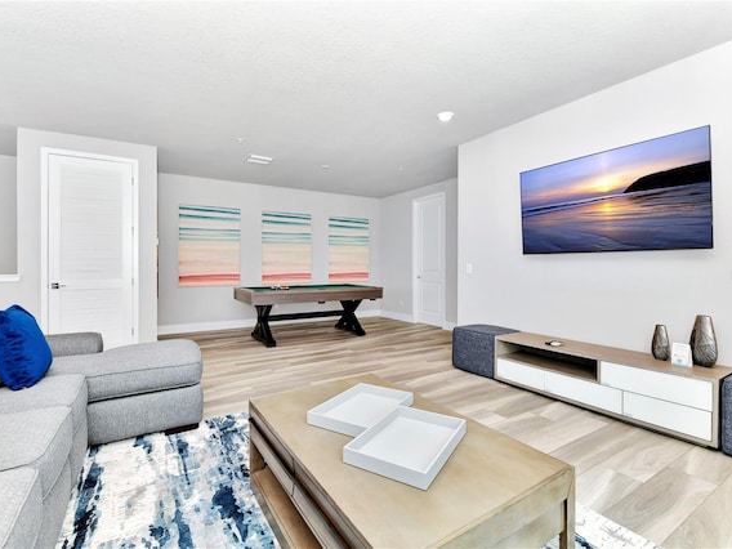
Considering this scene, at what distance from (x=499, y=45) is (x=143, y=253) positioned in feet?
13.9

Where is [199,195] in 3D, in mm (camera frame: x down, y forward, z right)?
(-1332, 5930, -2805)

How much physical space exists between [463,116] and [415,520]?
3.45 metres

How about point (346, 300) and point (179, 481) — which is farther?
point (346, 300)

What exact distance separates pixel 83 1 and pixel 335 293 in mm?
3740

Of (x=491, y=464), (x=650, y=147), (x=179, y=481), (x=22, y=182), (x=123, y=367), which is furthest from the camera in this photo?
(x=22, y=182)

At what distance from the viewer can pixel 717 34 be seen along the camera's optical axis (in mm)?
2255

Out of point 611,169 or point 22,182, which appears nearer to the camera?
point 611,169

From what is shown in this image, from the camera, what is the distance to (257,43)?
2.31 meters

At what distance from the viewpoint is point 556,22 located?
2.13 metres

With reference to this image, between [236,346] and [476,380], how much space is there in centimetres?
314

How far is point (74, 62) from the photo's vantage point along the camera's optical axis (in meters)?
2.53

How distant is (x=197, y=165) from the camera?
204 inches

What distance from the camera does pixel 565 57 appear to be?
8.15ft

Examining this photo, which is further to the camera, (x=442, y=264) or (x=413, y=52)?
(x=442, y=264)

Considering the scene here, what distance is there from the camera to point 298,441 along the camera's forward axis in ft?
4.32

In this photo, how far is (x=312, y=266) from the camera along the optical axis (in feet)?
22.9

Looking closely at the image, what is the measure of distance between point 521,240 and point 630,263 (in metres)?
0.99

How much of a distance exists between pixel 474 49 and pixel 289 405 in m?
2.49

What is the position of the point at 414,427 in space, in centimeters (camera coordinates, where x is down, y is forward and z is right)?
(61, 142, 19)

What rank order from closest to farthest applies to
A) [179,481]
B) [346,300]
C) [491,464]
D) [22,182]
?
[491,464] < [179,481] < [22,182] < [346,300]

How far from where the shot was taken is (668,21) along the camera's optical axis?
213 cm

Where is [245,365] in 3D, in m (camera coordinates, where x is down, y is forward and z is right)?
(0.98, 3.83, -1.31)
